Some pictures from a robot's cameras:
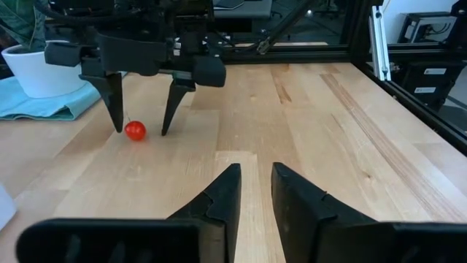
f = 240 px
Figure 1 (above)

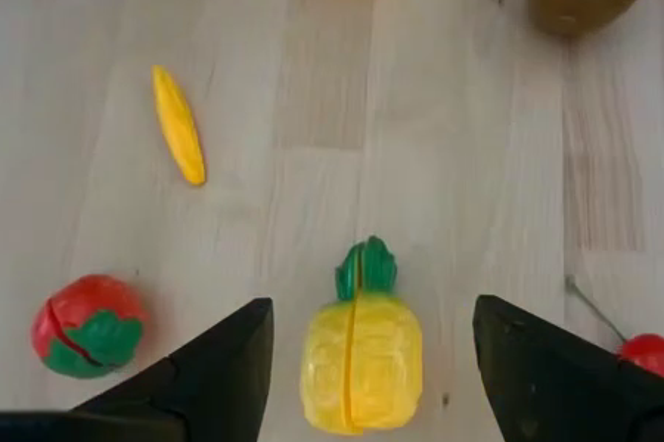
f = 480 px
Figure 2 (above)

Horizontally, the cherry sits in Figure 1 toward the left.
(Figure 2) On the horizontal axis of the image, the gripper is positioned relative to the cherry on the left.
